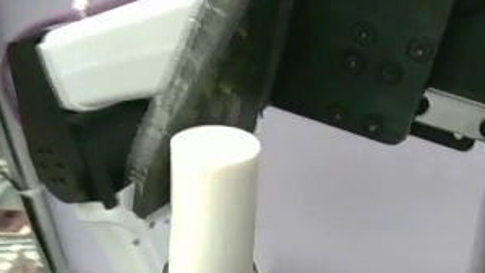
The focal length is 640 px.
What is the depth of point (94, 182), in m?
0.473
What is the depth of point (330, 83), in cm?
17.7
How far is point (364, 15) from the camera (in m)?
0.165
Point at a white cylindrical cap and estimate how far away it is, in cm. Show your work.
Location: (214, 158)
Opposite edges: (171, 216), (255, 217)
Apparent size = √((255 − 171)² + (217 − 216)²) = 84 px
Physical size ≈ 1.5 cm
Distance = focal length × physical size / apparent size = 640 × 1.5 / 84 = 11.4 cm
